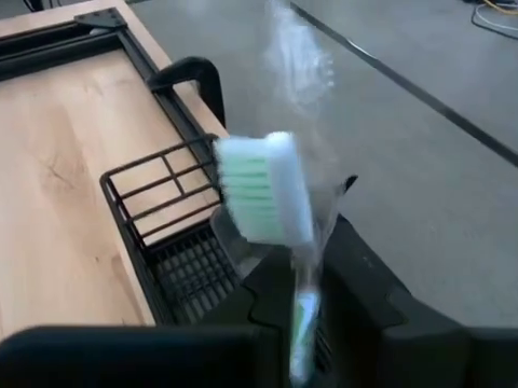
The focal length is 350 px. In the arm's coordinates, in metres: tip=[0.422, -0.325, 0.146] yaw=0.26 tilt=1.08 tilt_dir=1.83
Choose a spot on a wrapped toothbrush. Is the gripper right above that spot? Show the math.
Wrapped toothbrush: at (270, 192)
Going straight down, the gripper lands at: (289, 381)
Gap right in the image ≈ -0.011 m
Gap up in the image ≈ -0.001 m
Image right, in the arm's axes = (cos(yaw), sin(yaw)) = (cos(0.26), sin(0.26)) = (0.966, 0.257)
Image up, in the arm's axes = (-sin(yaw), cos(yaw)) = (-0.257, 0.966)
Move = gap right * image right + gap up * image up = -0.011 * (0.966, 0.257) + (-0.001) * (-0.257, 0.966) = (-0.010, -0.004) m
New position = tip + move = (0.422, -0.325) + (-0.010, -0.004) = (0.412, -0.329) m
Length of the move = sqrt((-0.010)^2 + (-0.004)^2) = 0.011 m
Lined up (within 0.02 m)? 0.011 < 0.02, so yes
